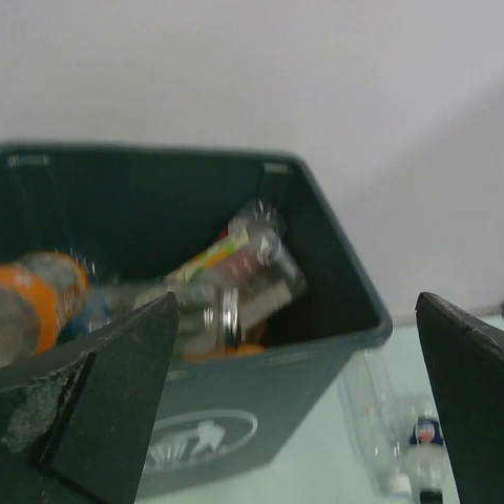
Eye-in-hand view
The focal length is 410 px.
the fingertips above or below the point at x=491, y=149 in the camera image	below
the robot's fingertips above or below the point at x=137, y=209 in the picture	below
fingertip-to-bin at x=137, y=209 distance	37 cm
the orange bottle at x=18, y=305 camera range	22 cm
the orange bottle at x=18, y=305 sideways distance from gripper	left: 15 cm
